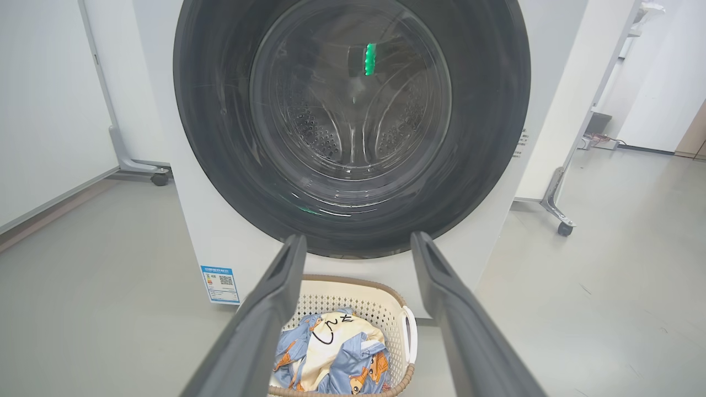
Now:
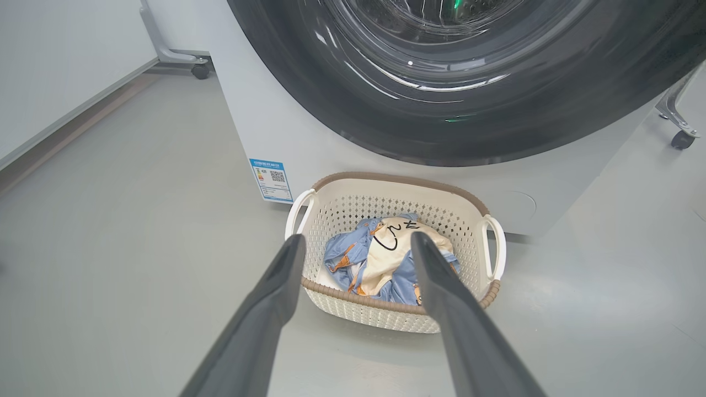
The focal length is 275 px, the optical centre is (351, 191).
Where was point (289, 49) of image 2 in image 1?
[244, 183]
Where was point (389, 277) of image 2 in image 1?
[327, 370]
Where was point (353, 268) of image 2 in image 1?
[294, 365]
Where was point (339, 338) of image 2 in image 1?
out of view
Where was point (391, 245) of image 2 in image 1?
[328, 339]
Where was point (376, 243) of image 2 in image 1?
[314, 338]
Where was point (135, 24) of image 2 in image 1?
[103, 138]
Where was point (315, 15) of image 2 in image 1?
[265, 161]
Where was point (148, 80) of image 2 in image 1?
[104, 184]
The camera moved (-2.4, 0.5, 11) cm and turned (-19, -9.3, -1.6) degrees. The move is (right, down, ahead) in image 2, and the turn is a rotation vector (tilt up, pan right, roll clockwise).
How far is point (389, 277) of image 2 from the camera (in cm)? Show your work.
In image 1: (327, 370)
Lens distortion: small
With the camera's turn undone = (327, 370) rotated by (19, 9.3, 1.6) degrees = (369, 260)
Parallax in x = 369 - 389 = -20 px
Pixels from centre = 369 - 351 = 18 px
Depth = (focal length × move right - pixels from centre × move ahead) / parallax = (275 × (-2.4) - 18 × 11) / (-20) = (-660 - 198) / (-20) = -858 / (-20) = 42.9 cm
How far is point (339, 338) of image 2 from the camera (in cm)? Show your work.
In image 1: out of view, so can't triangulate
Estimated depth ≈ 41.9 cm
